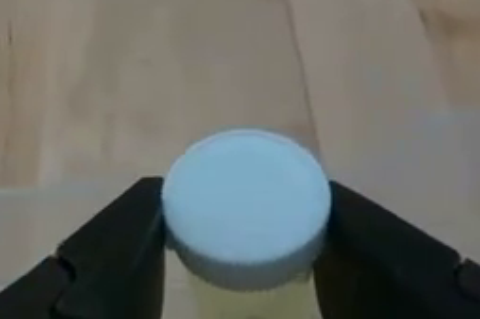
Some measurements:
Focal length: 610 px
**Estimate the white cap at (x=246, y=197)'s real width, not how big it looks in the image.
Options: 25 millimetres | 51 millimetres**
25 millimetres

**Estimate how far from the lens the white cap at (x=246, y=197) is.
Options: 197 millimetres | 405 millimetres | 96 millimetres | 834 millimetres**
96 millimetres

